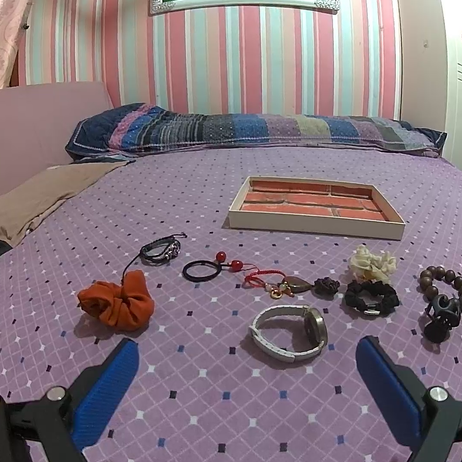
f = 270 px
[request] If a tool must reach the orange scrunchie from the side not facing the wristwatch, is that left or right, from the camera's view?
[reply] Left.
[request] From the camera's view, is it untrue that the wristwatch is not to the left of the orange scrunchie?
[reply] No.
